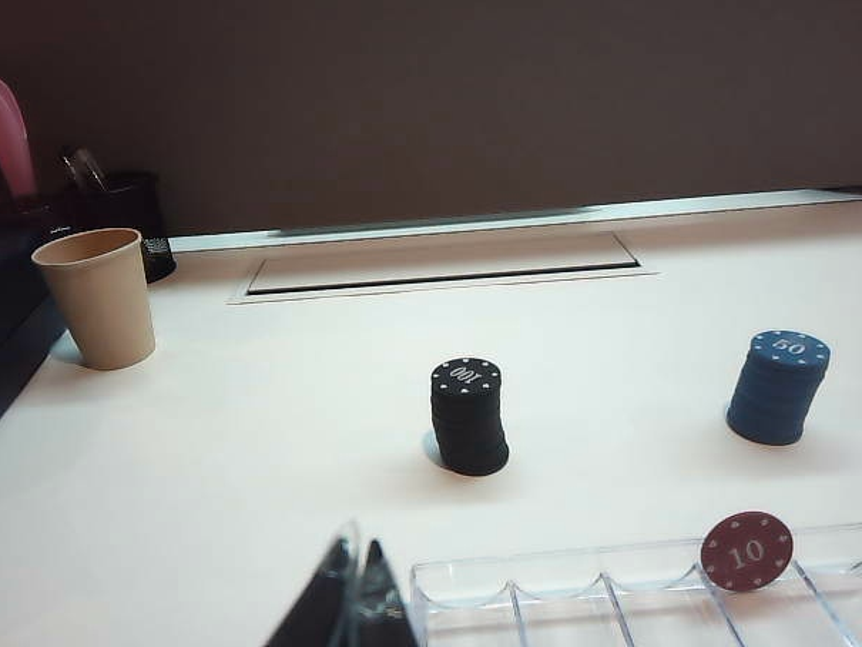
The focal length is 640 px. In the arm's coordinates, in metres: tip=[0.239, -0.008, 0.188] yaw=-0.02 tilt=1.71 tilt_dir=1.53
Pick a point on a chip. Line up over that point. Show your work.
Chip: pixel (745, 550)
Going straight down, the gripper lands: below the picture
Offset right in the picture ≈ 0.127 m
Offset up in the picture ≈ 0.138 m
Picture right, in the arm's axes = (cos(yaw), sin(yaw)) = (cos(-0.02), sin(-0.02)) = (1.000, -0.020)
Picture up, in the arm's axes = (-sin(yaw), cos(yaw)) = (0.020, 1.000)
Move = offset right × picture right + offset up × picture up = 0.127 × (1.000, -0.020) + 0.138 × (0.020, 1.000) = (0.130, 0.135) m
Target = tip + move = (0.239, -0.008) + (0.130, 0.135) = (0.369, 0.127) m
Length of the move = √(0.130² + 0.135²) = 0.187 m
Lined up to begin with (within 0.02 m)? 0.187 ≥ 0.02, so no
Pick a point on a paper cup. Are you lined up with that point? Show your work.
Paper cup: pixel (90, 268)
Going straight down, the gripper lands: below the picture
Offset right in the picture ≈ -0.227 m
Offset up in the picture ≈ 0.359 m
Picture right, in the arm's axes = (cos(yaw), sin(yaw)) = (cos(-0.02), sin(-0.02)) = (1.000, -0.020)
Picture up, in the arm's axes = (-sin(yaw), cos(yaw)) = (0.020, 1.000)
Move = offset right × picture right + offset up × picture up = -0.227 × (1.000, -0.020) + 0.359 × (0.020, 1.000) = (-0.220, 0.364) m
Target = tip + move = (0.239, -0.008) + (-0.220, 0.364) = (0.019, 0.356) m
Length of the move = √((-0.220)² + 0.364²) = 0.425 m
Lined up (within 0.02 m)? 0.425 ≥ 0.02, so no
